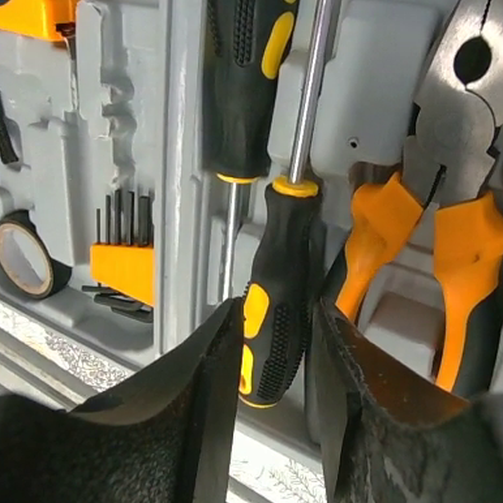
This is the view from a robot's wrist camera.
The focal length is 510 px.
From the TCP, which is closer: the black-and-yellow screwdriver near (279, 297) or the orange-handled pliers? The black-and-yellow screwdriver.
